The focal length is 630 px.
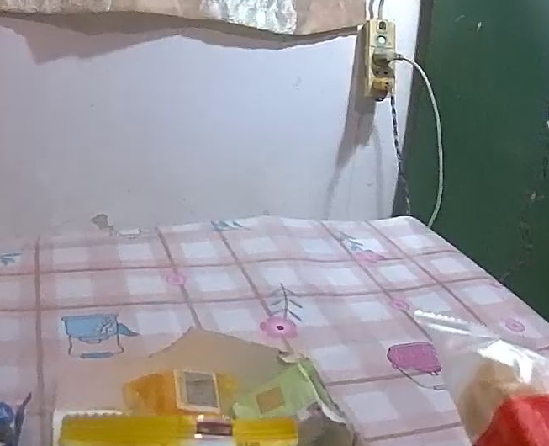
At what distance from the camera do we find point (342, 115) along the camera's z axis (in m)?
1.254

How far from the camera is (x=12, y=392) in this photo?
38.6 cm

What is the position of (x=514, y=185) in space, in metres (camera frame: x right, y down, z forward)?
(0.395, -0.075, 0.985)

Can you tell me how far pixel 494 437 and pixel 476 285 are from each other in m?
0.487

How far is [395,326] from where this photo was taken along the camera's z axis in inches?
21.28

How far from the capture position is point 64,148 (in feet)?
3.504

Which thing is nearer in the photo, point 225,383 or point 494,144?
point 225,383

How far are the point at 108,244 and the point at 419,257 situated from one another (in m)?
0.335

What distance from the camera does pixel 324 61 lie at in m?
1.197

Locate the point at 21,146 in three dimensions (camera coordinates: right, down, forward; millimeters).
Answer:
(-435, -148, 1034)

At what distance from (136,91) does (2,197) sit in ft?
1.004

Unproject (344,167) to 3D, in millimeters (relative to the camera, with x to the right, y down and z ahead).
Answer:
(146, -118, 1299)

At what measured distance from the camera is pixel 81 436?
14.4 cm

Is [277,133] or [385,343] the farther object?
[277,133]

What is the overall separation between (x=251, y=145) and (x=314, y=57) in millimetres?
213

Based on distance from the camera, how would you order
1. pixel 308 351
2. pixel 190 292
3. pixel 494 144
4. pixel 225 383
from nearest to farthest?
1. pixel 225 383
2. pixel 308 351
3. pixel 190 292
4. pixel 494 144

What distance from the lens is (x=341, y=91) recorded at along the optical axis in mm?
1235

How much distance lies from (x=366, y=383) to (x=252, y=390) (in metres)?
0.116

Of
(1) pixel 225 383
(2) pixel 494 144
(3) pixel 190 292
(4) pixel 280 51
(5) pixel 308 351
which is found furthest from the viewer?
(4) pixel 280 51

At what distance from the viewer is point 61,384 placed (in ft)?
1.295

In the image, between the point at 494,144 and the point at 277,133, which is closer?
the point at 494,144

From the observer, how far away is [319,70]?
3.943 feet

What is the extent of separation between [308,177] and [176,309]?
2.583ft
